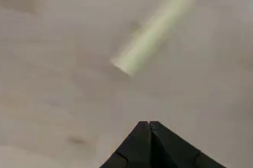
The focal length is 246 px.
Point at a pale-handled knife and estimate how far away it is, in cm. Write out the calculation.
Pixel: (161, 20)
Edges: (160, 1), (180, 18)
Apparent span = sqrt((180 - 160)**2 + (18 - 1)**2) = 26 px
Actual span ~ 2.4 cm
Distance from the camera = focal length * actual span / apparent span = 246 * 2.4 / 26 = 22.7 cm
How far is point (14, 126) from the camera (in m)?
0.263
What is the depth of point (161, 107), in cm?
24.4
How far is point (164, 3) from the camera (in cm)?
21.8
